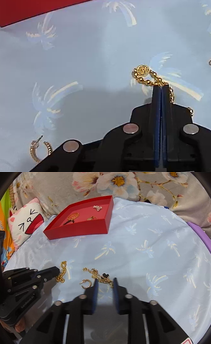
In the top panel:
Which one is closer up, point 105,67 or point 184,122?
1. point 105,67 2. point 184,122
2.
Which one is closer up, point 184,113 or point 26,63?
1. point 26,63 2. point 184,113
2.
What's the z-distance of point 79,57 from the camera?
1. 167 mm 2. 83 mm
1.
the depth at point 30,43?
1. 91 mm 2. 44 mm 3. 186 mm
3.
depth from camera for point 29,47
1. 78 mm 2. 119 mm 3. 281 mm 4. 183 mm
4.
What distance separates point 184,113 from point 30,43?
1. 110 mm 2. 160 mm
2.
